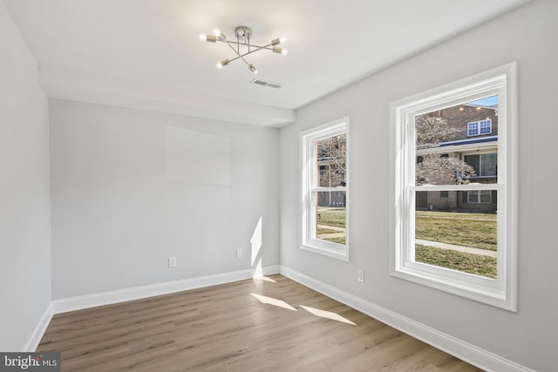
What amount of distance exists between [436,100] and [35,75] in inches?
141

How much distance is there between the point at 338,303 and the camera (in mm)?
3400

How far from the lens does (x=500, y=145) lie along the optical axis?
2.12 meters

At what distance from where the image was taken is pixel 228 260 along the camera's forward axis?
426 centimetres

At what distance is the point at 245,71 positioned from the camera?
298 centimetres

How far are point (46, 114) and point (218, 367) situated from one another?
3.06 meters

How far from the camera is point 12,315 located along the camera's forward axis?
1975 millimetres

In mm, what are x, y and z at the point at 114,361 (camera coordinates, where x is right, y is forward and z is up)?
(-1299, 2285, -1385)

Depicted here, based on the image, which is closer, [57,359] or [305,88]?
[57,359]

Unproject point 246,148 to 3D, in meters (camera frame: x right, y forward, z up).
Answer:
(-0.50, 4.43, 0.57)

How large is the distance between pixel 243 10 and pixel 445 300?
2708 millimetres

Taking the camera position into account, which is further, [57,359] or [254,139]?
[254,139]

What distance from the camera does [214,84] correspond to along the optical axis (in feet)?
10.9

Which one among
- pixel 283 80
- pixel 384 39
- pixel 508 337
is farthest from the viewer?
pixel 283 80

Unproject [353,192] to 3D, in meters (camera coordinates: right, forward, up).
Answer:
(0.85, 3.31, -0.08)

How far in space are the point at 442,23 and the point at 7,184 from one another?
324 cm

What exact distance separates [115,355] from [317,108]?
3397 millimetres

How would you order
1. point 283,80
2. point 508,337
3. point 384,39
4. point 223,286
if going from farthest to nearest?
point 223,286 → point 283,80 → point 384,39 → point 508,337

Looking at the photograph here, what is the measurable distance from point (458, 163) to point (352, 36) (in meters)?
1.37

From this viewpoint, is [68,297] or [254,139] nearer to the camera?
[68,297]

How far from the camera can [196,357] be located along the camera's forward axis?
7.66 ft

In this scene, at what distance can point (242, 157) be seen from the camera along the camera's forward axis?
14.4 ft

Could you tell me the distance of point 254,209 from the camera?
14.7 feet
